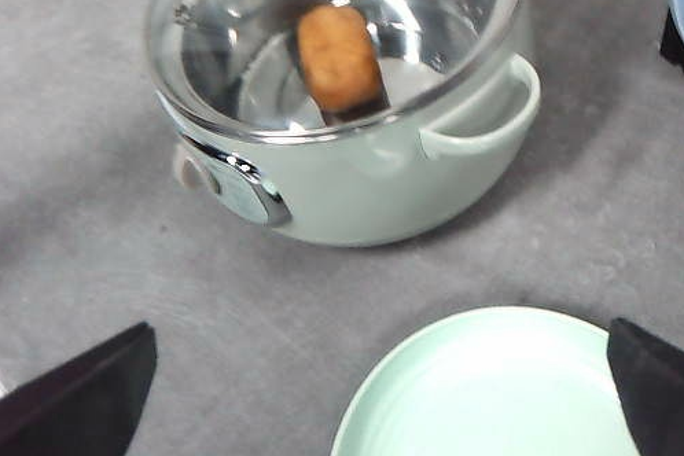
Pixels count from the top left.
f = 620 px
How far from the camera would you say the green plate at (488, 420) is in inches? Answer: approximately 13.9 inches
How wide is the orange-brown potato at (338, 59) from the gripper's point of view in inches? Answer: approximately 1.9 inches
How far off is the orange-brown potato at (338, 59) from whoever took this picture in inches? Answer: approximately 16.0 inches
